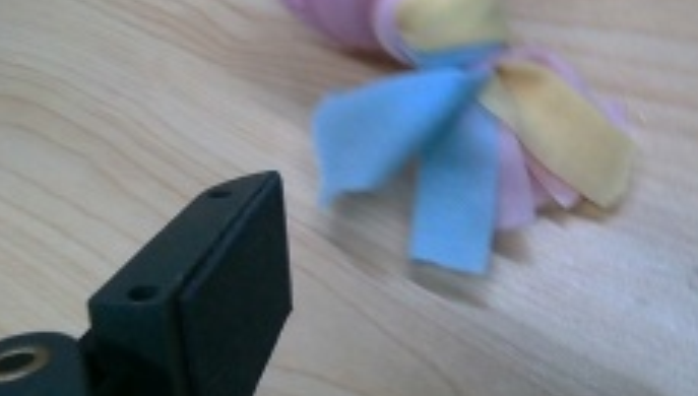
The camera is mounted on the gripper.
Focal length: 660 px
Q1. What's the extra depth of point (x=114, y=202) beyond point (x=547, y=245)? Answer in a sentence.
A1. My estimate is 0.030 meters.

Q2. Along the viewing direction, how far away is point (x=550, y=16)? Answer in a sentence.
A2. Point (x=550, y=16) sits about 0.169 meters away.

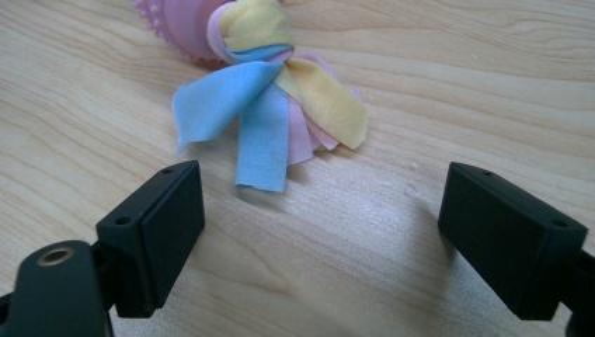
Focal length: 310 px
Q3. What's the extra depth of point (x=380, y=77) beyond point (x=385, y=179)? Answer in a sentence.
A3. My estimate is 0.022 meters.

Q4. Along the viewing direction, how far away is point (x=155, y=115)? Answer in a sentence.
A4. Point (x=155, y=115) sits about 0.121 meters away.

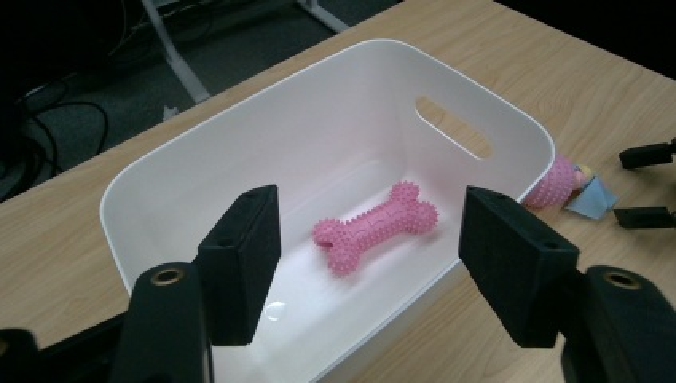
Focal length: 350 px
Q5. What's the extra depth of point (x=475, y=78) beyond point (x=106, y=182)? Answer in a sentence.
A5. My estimate is 0.075 meters.

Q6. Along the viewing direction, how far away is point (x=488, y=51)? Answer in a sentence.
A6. Point (x=488, y=51) sits about 0.520 meters away.

